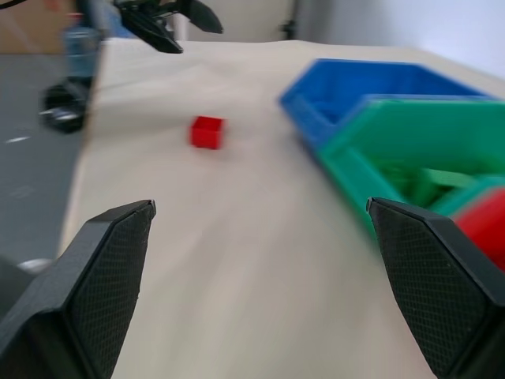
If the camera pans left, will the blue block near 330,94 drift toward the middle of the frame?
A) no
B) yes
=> A
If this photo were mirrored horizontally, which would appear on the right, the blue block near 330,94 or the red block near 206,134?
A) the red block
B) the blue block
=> A
